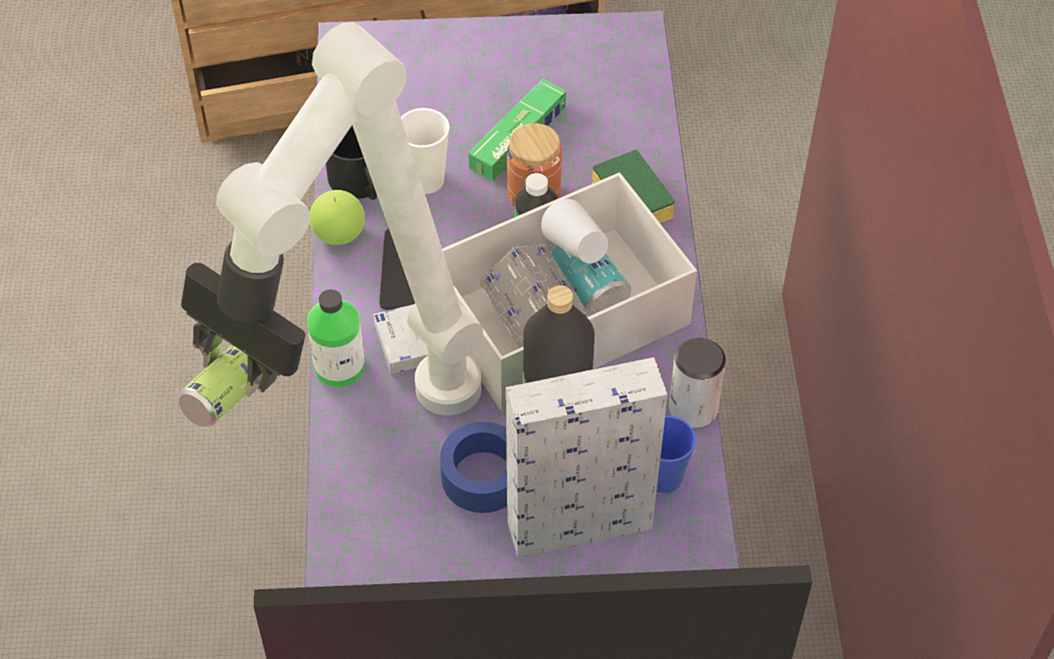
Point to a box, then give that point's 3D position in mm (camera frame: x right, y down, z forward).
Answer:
(524,286), at (-4, -58, 2428)

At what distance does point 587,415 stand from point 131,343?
5.282 ft

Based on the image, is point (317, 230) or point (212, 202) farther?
point (212, 202)

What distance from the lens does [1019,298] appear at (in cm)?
201.3

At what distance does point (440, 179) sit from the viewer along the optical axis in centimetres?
265.4

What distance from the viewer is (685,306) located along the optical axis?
2480mm

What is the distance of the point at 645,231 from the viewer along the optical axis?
99.32 inches

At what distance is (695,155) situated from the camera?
3746mm

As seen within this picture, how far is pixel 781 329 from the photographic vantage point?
11.417 feet

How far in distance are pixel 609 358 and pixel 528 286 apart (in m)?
0.158

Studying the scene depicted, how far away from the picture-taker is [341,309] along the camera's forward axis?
2367 mm

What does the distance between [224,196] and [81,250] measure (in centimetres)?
181.3

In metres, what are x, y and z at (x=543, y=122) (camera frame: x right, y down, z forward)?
(0.024, -0.311, 2.723)

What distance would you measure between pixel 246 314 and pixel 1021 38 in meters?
2.503

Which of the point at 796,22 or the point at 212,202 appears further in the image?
the point at 796,22

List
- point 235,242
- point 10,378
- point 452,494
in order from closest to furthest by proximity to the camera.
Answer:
1. point 235,242
2. point 452,494
3. point 10,378

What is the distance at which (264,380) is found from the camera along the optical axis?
2031 millimetres

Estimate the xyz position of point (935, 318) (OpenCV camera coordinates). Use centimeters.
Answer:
(53.5, -1.5, 237.9)
